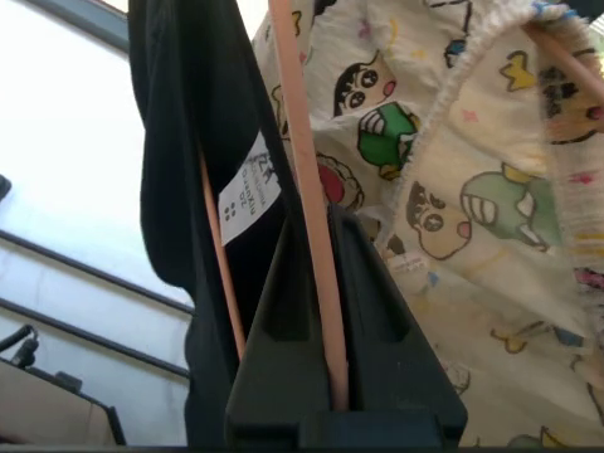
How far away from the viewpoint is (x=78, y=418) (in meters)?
0.673

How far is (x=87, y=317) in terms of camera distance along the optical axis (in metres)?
0.848

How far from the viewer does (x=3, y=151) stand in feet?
2.769

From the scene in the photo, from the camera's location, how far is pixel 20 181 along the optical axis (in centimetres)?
84.4

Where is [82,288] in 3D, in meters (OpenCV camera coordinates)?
(-0.479, 0.136, 0.864)

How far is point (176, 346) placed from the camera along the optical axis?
88.7cm

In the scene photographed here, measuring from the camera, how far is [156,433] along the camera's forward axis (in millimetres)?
817

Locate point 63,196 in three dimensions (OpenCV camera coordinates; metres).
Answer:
(-0.514, -0.064, 0.850)

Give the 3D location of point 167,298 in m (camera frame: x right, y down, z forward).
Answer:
(-0.304, 0.163, 0.909)

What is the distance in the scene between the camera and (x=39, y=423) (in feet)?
2.075

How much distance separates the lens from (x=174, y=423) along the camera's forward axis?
0.840 meters

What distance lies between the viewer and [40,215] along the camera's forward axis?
2.756ft
